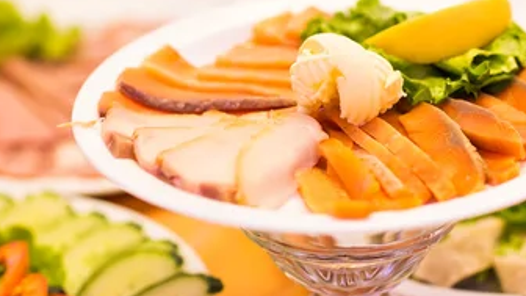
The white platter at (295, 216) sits 784 mm from the camera.
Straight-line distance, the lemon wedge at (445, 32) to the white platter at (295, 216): 142 mm.
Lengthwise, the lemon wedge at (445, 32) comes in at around 65 mm.
